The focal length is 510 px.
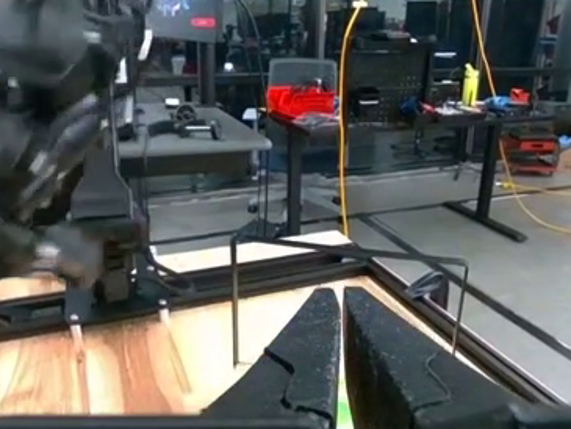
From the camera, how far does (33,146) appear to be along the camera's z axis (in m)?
0.344

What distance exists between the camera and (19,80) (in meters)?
0.336

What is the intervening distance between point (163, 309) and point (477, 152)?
15.461 ft

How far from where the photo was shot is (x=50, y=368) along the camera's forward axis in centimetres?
55.4

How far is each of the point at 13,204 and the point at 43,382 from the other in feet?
0.891

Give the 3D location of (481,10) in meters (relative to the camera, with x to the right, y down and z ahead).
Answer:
(1.661, -1.735, 4.271)

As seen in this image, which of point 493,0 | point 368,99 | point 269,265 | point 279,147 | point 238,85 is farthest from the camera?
point 493,0

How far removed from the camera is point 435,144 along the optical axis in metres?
4.781

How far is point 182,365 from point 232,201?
3.069m

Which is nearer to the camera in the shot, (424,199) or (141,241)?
(141,241)

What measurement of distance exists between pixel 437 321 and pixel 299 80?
2.709 m

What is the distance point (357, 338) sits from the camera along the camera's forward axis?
8.4 centimetres

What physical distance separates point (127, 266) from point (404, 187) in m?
3.664

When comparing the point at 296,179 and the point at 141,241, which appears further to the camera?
the point at 296,179

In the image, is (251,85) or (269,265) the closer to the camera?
(269,265)

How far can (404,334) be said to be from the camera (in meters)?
0.079

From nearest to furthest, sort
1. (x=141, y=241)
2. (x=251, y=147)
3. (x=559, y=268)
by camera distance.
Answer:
(x=141, y=241) → (x=251, y=147) → (x=559, y=268)

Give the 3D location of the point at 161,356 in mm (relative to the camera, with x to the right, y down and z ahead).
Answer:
(-141, 162, 578)

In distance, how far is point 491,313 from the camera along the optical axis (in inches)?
89.82

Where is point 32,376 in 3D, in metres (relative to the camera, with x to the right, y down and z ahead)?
(-0.271, 0.173, 0.540)

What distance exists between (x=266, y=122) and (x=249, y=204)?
0.651 metres

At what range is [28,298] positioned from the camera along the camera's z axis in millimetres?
661

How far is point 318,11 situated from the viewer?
3.511 meters
